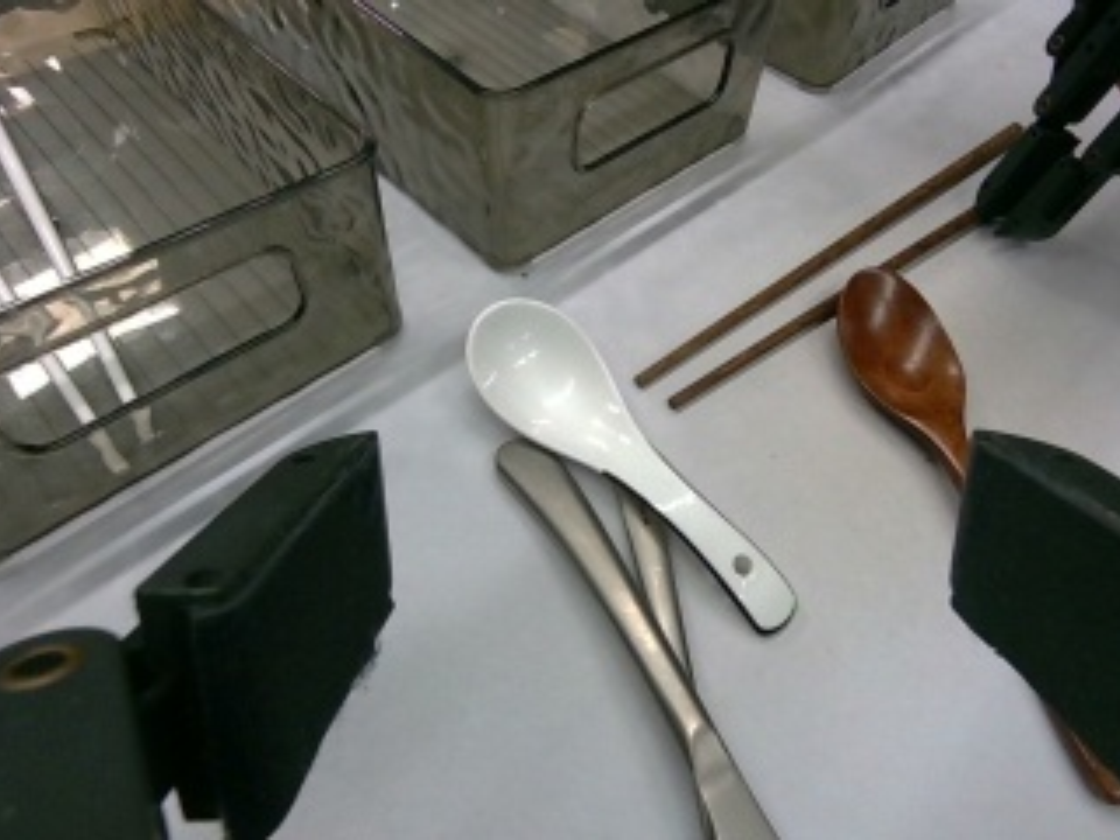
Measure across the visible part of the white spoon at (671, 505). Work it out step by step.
True span ≈ 13.6 cm
Endpoints: (480, 314), (787, 621)
Span in the image = √((787 - 480)² + (621 - 314)²) = 434 px
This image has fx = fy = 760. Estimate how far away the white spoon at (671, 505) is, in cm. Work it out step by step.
Depth = focal length × true span / span in the image = 760 × 13.6 / 434 = 23.8 cm
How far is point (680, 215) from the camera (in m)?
0.32
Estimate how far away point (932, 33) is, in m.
0.42
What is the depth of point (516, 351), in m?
0.25
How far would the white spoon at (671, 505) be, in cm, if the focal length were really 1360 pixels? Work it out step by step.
Depth = focal length × true span / span in the image = 1360 × 13.6 / 434 = 42.6 cm
